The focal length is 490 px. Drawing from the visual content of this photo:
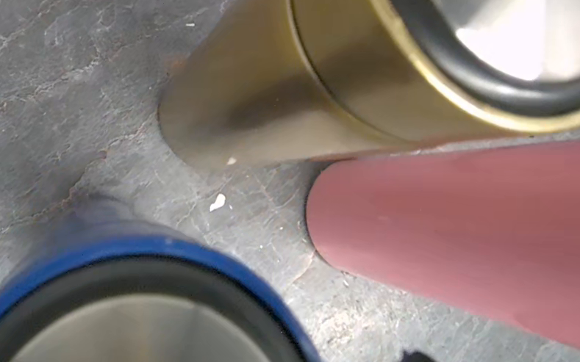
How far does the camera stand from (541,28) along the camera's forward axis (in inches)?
3.78

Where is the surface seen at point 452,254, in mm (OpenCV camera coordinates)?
(57, 24, 217)

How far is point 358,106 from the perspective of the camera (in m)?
0.111

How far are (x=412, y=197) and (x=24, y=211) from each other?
7.85 inches

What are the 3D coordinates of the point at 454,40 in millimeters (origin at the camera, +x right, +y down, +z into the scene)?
(26, -22, 90)

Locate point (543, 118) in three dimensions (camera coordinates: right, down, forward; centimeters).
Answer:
(4.2, -1.1, 9.9)

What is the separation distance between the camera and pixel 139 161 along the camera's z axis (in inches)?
11.19

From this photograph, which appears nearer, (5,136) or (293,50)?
(293,50)

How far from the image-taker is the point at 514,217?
0.622 feet

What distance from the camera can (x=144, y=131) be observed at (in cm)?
28.5

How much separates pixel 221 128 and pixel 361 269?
13.4 centimetres

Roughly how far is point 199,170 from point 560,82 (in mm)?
222

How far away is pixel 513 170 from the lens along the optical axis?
20.0 cm

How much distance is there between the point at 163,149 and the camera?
0.290 m

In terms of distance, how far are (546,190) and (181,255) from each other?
0.140m

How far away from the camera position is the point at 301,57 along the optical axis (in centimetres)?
11.3

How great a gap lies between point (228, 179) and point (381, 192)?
0.091 metres

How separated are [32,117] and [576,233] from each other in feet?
0.805

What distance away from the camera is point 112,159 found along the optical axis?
0.278m
